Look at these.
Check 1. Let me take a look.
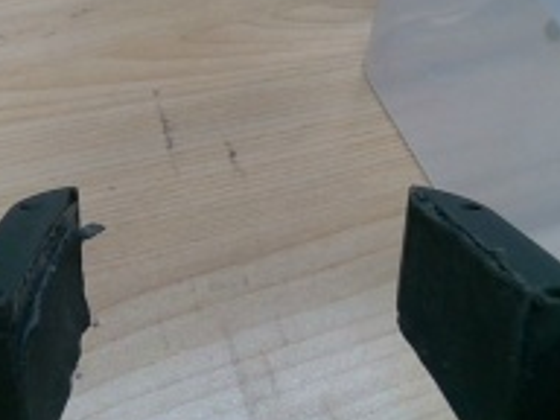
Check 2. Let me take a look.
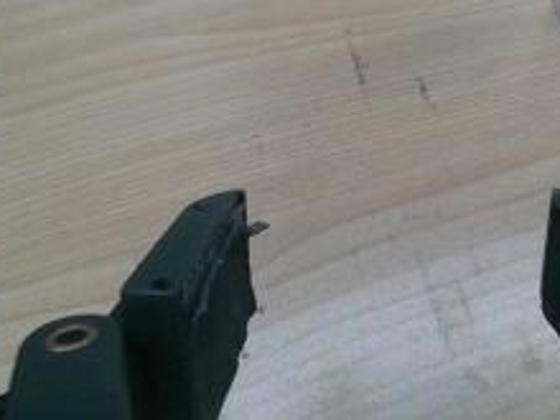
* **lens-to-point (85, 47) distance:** 0.243 metres
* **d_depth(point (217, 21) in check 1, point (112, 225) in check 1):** 0.054 metres
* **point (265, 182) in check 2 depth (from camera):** 0.196 metres
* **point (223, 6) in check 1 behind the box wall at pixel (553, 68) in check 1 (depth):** 0.113 metres
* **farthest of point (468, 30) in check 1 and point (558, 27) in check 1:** point (468, 30) in check 1
